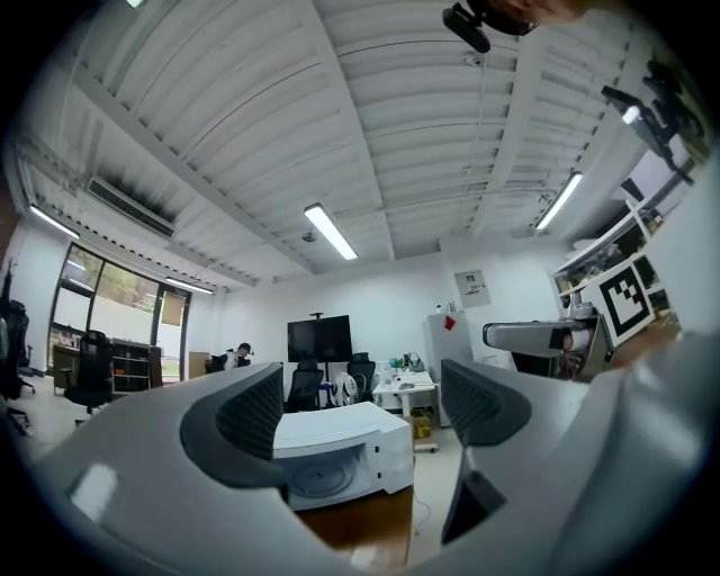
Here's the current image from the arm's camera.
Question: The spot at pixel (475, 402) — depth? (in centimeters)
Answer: 5.3 centimeters.

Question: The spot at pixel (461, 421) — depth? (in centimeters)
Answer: 5.9 centimeters.

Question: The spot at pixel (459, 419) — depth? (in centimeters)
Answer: 6.2 centimeters.

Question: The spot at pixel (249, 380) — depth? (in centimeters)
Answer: 5.5 centimeters.

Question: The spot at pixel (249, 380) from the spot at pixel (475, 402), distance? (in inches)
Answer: 3.6 inches.

